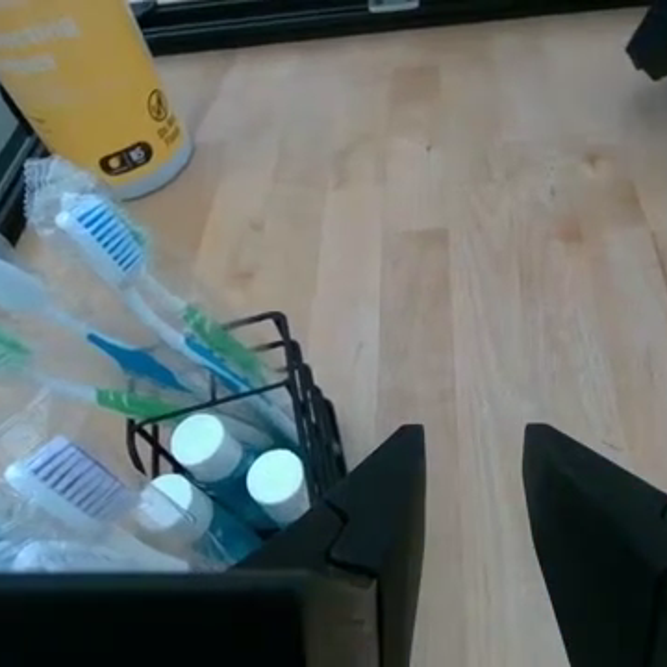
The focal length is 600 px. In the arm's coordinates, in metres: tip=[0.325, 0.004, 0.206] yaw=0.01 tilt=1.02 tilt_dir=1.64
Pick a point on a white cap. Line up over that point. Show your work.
White cap: pixel (275, 482)
Where the gripper would land: (483, 662)
Gap right in the image ≈ -0.076 m
Gap up in the image ≈ 0.046 m
Image right, in the arm's axes = (cos(yaw), sin(yaw)) = (cos(0.01), sin(0.01)) = (1.000, 0.010)
Image up, in the arm's axes = (-sin(yaw), cos(yaw)) = (-0.010, 1.000)
Move = gap right × image right + gap up × image up = -0.076 × (1.000, 0.010) + 0.046 × (-0.010, 1.000) = (-0.076, 0.045) m
New position = tip + move = (0.325, 0.004) + (-0.076, 0.045) = (0.249, 0.049) m
Length of the move = √((-0.076)² + 0.045²) = 0.088 m
Lined up to begin with (within 0.02 m)? 0.088 ≥ 0.02, so no
